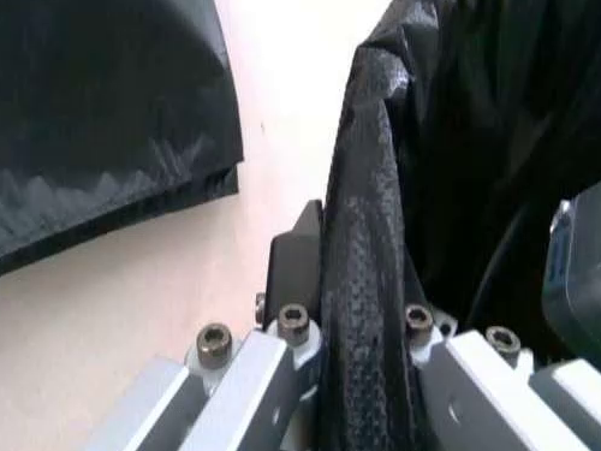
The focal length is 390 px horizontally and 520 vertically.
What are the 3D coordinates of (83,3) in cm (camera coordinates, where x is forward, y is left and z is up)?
(32.0, 18.1, 13.9)

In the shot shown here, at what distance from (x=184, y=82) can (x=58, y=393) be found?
25.2 centimetres

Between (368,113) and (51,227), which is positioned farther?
(51,227)

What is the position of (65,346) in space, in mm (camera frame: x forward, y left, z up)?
(362, 222, -86)

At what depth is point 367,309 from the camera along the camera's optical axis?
0.09m

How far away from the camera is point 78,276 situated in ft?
1.21

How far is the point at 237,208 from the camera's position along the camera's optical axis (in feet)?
1.55

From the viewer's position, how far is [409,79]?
0.12 metres

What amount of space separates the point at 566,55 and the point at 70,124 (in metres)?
0.35

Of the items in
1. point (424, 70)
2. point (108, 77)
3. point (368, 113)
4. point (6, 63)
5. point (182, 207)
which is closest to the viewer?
point (368, 113)

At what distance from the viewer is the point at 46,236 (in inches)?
12.10

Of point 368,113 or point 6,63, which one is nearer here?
point 368,113

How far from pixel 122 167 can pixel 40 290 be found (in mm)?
112

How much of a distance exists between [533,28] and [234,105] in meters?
0.31

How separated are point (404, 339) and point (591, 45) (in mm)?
150

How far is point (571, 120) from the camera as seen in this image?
0.576 ft

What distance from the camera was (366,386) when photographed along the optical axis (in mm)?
82

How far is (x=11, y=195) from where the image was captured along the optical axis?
29.7cm

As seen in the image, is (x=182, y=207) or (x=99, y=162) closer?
(x=99, y=162)

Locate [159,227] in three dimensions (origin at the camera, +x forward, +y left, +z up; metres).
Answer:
(0.415, 0.152, -0.002)

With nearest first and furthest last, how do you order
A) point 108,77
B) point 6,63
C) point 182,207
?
point 6,63 < point 108,77 < point 182,207

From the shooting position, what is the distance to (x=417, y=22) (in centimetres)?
12.8

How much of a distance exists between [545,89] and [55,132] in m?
0.34
